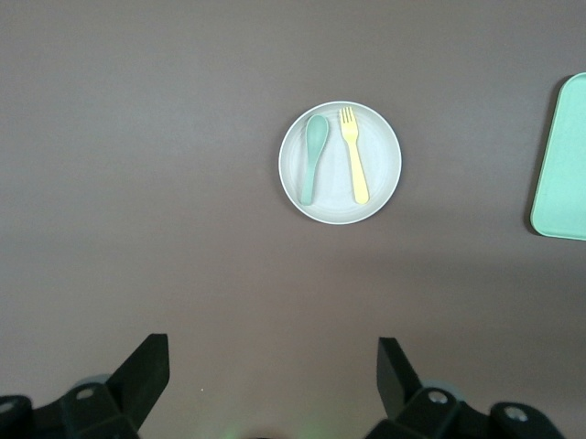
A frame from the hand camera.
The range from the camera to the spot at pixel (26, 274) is 65.5 cm.
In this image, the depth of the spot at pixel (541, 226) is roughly 59.5 cm.
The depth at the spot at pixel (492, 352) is 64.8 cm.
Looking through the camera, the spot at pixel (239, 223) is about 62.7 cm away.
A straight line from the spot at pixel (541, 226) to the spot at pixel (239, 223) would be 51.6 cm long.
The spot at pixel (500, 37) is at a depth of 56.1 cm.
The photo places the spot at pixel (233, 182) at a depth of 61.6 cm.
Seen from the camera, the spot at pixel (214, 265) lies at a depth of 64.1 cm.
